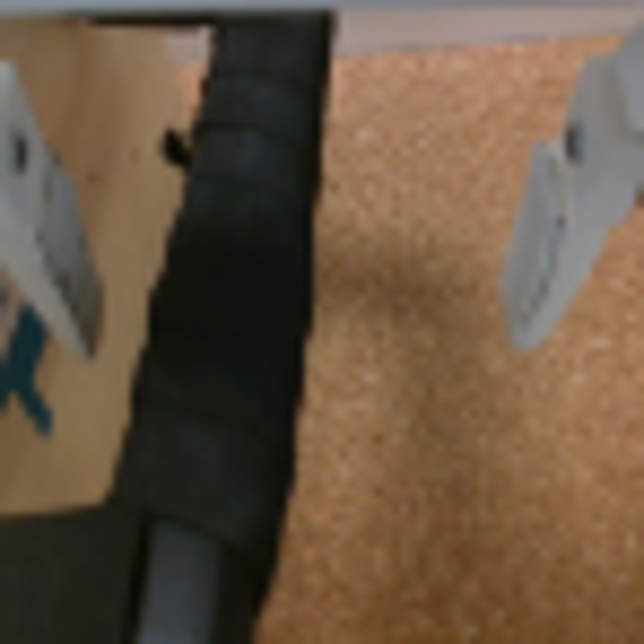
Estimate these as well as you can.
Of the spot at pixel (x=387, y=256) and the spot at pixel (x=221, y=465), which lies nearer to the camera? -> The nearer one is the spot at pixel (x=221, y=465).
Compute the depth of the spot at pixel (x=161, y=82) in camera coordinates. -> 34.7 cm from the camera.
what's the real distance the spot at pixel (x=126, y=474) to the spot at pixel (x=282, y=239) -> Around 5.6 cm, point to point.
From where the camera sits, does the spot at pixel (x=126, y=474) lie nearer than the spot at pixel (x=282, y=239)? -> yes
